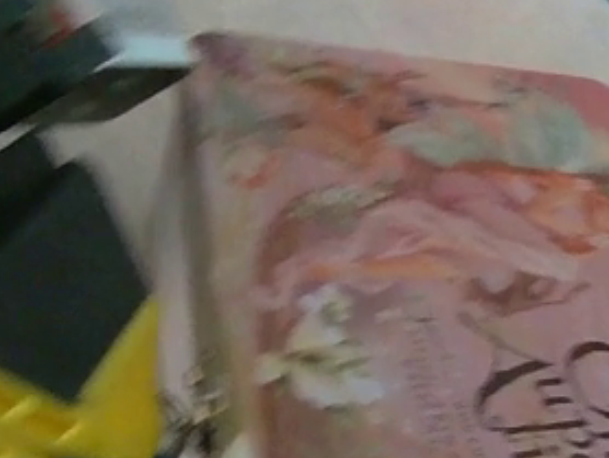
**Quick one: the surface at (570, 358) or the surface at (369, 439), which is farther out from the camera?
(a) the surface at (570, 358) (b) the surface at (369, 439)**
(a)

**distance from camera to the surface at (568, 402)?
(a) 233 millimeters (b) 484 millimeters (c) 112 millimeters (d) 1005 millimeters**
(a)

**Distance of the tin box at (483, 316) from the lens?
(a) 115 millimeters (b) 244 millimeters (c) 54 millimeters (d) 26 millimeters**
(b)

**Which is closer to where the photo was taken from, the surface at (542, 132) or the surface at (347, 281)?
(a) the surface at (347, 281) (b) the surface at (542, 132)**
(a)

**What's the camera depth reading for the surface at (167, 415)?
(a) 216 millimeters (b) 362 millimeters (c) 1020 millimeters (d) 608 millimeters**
(a)

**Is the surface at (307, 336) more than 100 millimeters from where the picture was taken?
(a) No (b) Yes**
(b)

